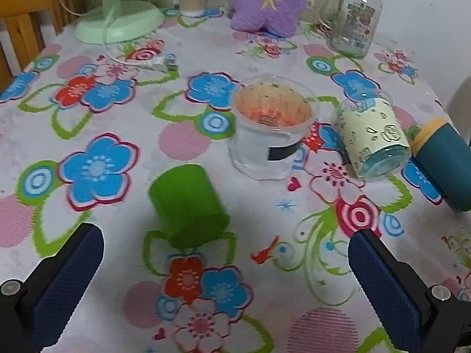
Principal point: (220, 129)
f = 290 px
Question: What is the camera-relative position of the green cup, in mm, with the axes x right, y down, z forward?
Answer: (-25, 46, 199)

